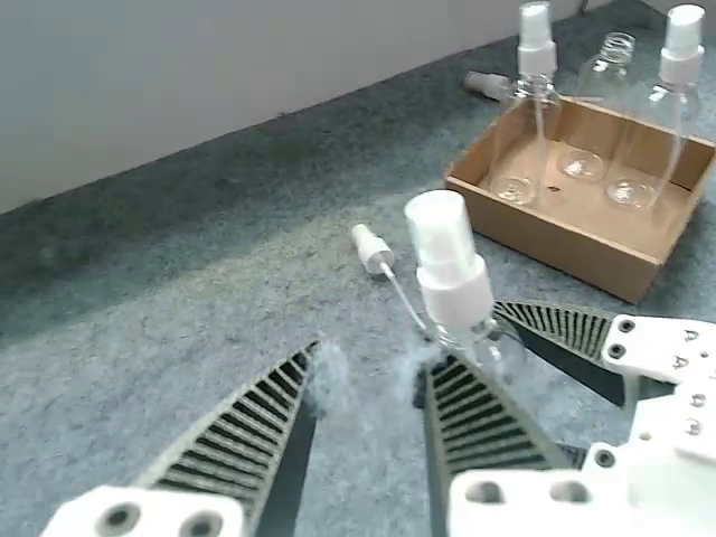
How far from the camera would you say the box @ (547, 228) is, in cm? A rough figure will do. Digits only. 35
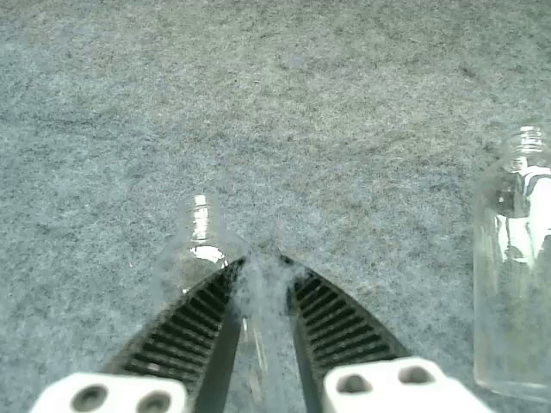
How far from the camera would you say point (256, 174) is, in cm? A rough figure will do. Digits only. 20
